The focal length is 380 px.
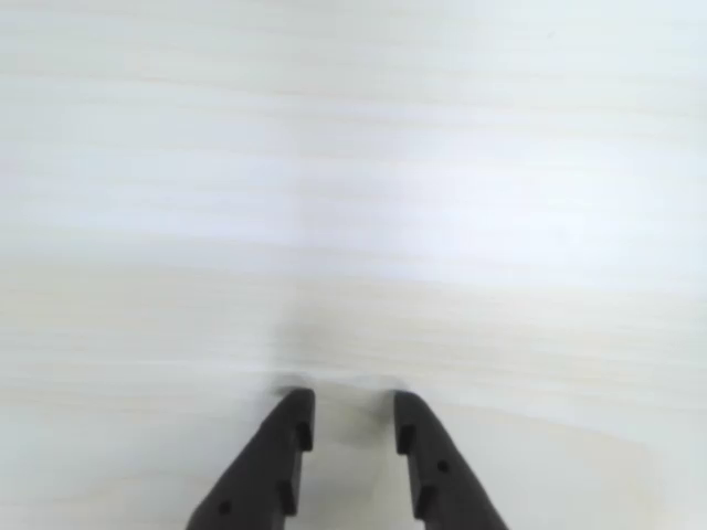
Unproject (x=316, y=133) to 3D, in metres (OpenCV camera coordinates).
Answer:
(-0.002, -0.050, 0.122)

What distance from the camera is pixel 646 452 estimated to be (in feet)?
0.405

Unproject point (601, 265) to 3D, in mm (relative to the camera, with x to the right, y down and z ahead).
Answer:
(89, -8, 122)

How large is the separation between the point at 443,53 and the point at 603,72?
51 millimetres

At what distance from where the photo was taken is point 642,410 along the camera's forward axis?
0.123m

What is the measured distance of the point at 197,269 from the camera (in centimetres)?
12.7

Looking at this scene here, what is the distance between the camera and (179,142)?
0.127 meters

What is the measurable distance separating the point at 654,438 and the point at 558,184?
88 millimetres

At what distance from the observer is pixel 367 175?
12.3 centimetres

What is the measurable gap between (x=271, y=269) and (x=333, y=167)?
0.039 meters

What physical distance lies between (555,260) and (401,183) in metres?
0.056

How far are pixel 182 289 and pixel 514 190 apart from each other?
0.115 m

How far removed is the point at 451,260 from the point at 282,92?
76 mm

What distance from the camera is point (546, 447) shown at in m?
0.124

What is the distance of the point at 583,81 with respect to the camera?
120mm

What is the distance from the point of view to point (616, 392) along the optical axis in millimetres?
122

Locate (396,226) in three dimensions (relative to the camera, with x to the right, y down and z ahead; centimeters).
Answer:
(2.4, -2.1, 12.5)

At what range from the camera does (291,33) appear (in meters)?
0.122
